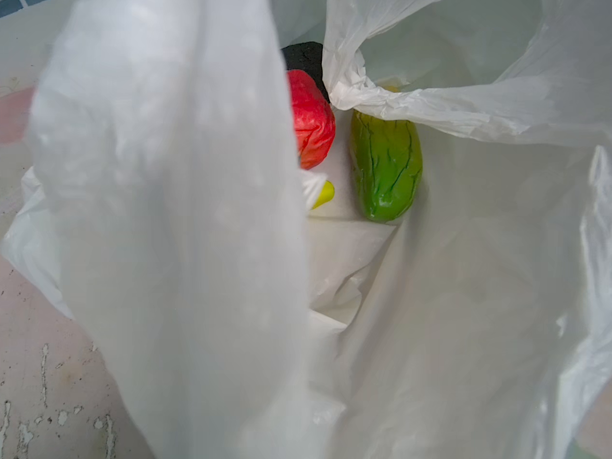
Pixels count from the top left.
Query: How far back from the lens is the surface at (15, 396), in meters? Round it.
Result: 0.18m
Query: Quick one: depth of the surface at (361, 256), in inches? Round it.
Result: 10in
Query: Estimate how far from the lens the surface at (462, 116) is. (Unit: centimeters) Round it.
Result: 16cm
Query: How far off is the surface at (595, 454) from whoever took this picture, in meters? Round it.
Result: 0.22m
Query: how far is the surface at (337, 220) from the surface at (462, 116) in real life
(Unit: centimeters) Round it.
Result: 12cm
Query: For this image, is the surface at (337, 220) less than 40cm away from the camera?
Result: Yes
